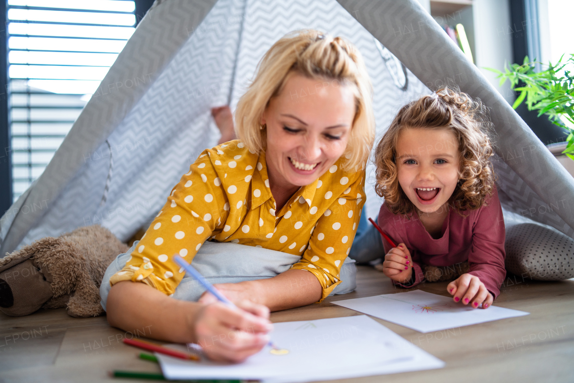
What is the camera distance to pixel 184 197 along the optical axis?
78 cm

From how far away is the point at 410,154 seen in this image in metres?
0.98

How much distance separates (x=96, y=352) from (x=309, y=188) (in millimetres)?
492

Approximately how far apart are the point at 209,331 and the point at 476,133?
743 mm

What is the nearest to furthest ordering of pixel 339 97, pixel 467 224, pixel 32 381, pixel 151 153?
pixel 32 381 < pixel 339 97 < pixel 467 224 < pixel 151 153

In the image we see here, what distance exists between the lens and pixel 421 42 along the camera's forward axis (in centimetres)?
94

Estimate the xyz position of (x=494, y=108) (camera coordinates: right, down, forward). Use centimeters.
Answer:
(48, -19, 95)

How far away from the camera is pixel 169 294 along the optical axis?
74 centimetres

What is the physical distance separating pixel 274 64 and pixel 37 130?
1.79 m

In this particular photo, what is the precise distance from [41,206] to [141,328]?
0.62 m

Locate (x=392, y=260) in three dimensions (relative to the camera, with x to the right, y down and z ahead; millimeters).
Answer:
(260, 170, 1016)

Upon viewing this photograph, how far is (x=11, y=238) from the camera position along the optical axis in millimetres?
1119

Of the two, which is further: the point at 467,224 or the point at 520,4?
the point at 520,4

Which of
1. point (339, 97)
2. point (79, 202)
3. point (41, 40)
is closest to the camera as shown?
point (339, 97)

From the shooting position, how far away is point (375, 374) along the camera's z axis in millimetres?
518

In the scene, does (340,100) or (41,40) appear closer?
(340,100)

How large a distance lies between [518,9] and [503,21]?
0.08 meters

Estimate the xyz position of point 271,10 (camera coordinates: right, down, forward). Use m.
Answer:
(-0.06, -0.71, 1.62)

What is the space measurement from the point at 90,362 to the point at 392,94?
1.44 meters

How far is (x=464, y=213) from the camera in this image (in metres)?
1.02

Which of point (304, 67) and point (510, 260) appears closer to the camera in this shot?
point (304, 67)

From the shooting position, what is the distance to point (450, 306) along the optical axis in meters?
0.83

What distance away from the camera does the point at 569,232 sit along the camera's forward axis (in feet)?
3.41
